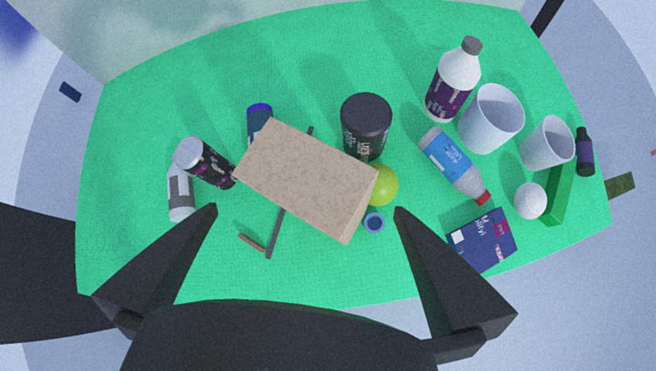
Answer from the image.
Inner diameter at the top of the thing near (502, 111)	9.4 cm
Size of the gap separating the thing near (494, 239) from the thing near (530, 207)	3.1 cm
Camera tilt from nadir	16 deg
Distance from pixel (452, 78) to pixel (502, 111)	15.7 cm
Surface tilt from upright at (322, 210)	90 deg
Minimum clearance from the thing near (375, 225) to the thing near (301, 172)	0.4 cm
